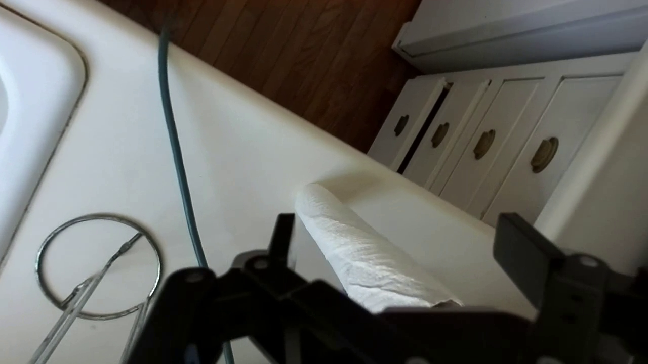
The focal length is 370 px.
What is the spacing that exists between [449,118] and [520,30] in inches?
10.84

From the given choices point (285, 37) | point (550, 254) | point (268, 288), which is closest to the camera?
point (268, 288)

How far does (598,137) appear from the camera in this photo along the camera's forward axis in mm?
579

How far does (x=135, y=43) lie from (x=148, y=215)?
0.612 feet

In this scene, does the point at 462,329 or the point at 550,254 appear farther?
the point at 550,254

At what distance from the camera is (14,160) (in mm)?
370

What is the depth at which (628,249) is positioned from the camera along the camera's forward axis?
2.080 feet

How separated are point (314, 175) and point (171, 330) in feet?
1.233

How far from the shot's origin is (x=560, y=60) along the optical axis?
0.788m

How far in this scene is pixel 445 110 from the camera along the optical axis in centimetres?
107.2

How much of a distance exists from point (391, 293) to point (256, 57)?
1232mm

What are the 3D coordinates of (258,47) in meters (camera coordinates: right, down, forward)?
(-0.238, -0.478, 1.293)

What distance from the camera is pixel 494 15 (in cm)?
88.2

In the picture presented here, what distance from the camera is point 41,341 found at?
0.429 m

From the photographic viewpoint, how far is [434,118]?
1.102 m

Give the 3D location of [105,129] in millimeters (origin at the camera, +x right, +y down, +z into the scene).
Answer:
(-234, -58, 392)

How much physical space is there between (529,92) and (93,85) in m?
0.825

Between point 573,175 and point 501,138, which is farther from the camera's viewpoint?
point 501,138

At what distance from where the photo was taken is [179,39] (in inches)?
47.67

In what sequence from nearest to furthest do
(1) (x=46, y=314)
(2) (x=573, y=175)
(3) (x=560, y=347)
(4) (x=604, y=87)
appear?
(3) (x=560, y=347) < (1) (x=46, y=314) < (2) (x=573, y=175) < (4) (x=604, y=87)

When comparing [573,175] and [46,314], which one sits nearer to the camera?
[46,314]

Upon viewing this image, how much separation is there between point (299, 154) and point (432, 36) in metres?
0.878

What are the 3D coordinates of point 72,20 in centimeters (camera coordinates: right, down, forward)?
(-24.7, -16.0, 36.2)
